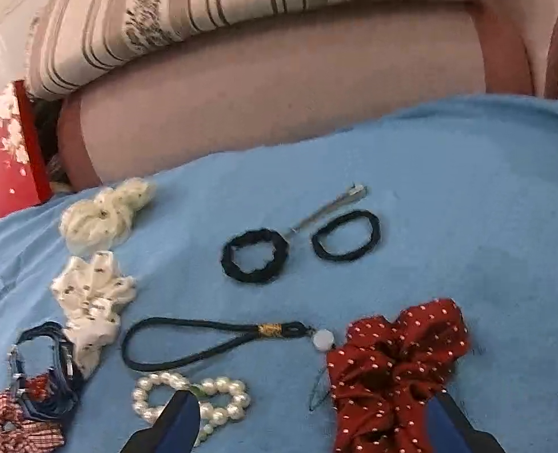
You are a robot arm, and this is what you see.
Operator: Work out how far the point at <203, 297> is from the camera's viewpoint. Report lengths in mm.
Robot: Approx. 251 mm
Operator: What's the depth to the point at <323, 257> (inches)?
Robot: Approx. 9.9 in
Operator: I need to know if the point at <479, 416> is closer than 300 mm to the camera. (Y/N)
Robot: Y
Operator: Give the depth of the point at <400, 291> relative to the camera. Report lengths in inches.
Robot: Approx. 8.2 in
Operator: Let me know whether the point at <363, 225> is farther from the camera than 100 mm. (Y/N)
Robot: Y
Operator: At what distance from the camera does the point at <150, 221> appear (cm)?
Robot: Approx. 36.7 cm
